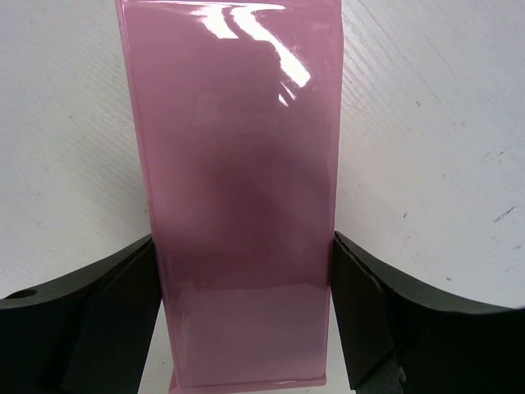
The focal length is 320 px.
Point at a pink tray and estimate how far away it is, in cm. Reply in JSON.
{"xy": [235, 81], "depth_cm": 10.3}
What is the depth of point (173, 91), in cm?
10.3
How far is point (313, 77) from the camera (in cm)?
10.5
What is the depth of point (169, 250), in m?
0.123
